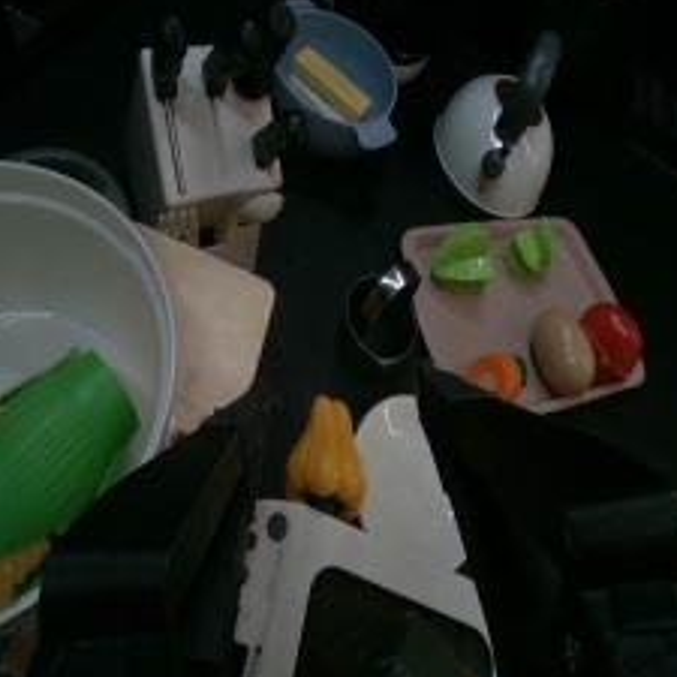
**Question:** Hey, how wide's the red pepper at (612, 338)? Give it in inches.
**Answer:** 1.5in

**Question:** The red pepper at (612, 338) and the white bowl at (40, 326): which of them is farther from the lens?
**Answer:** The red pepper

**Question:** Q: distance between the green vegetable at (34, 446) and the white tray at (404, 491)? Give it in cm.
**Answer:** 23.0cm

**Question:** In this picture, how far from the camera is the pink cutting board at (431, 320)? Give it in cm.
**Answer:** 40.3cm

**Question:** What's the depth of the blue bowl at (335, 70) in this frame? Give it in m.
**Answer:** 0.445m

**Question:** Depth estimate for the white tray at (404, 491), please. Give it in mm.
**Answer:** 333mm

